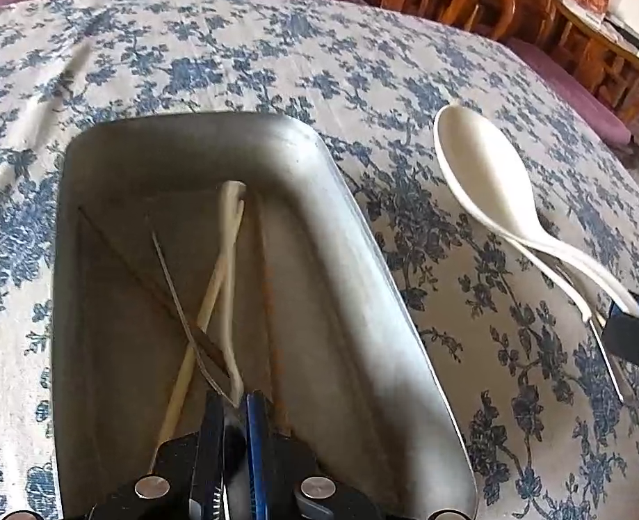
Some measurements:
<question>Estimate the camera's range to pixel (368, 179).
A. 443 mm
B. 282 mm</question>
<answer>B</answer>
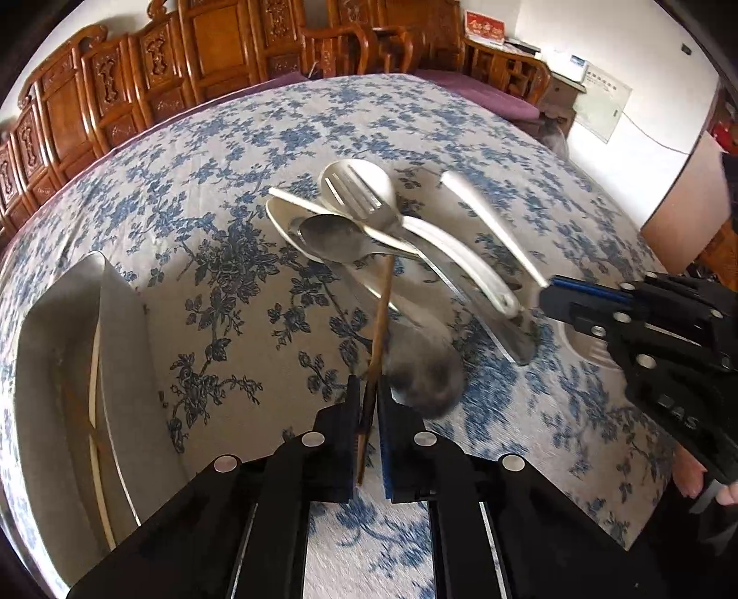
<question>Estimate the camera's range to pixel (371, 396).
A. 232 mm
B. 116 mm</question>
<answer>B</answer>
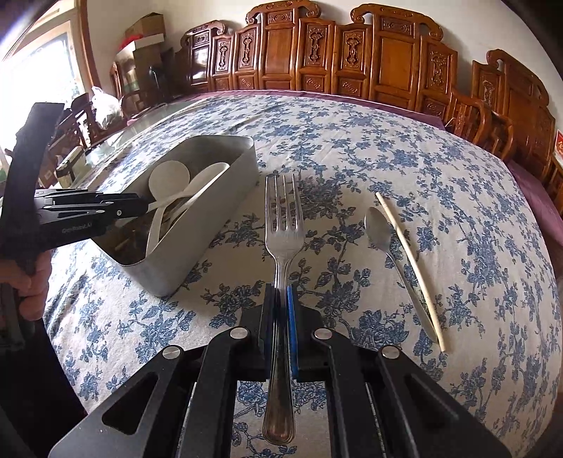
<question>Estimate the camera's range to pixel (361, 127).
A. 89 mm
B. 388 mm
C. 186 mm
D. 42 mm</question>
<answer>B</answer>
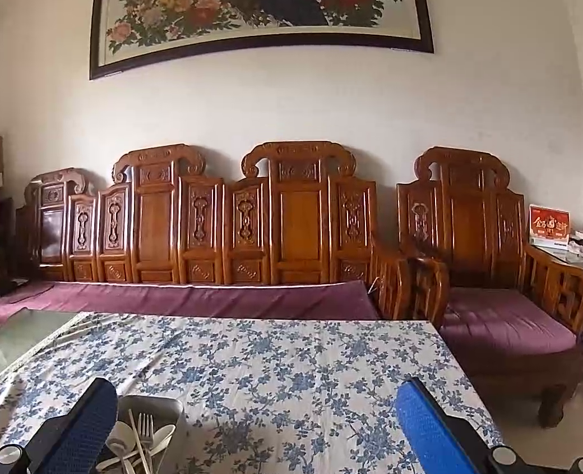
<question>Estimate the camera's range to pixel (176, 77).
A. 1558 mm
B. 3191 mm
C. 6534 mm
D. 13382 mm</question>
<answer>A</answer>
